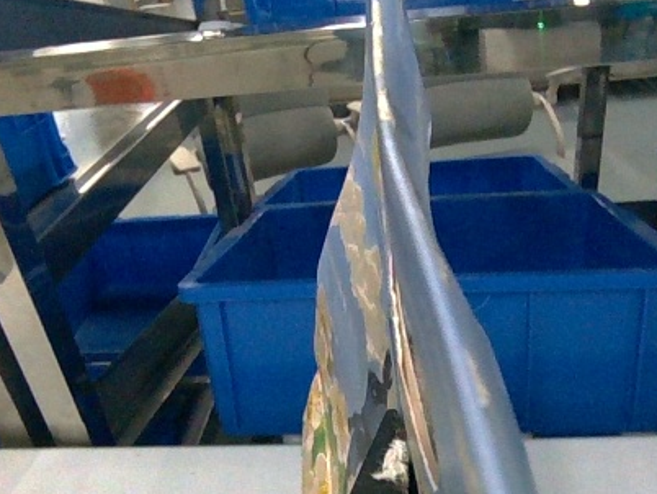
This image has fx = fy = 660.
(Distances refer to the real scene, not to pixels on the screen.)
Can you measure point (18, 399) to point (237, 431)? 8 in
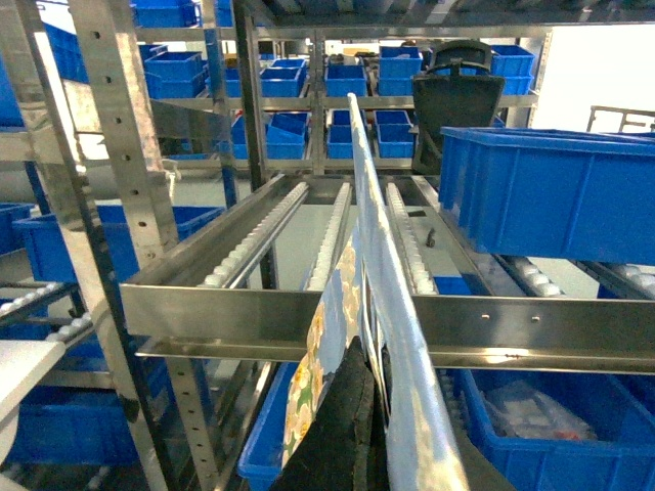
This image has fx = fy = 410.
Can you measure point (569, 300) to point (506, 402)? 29 in
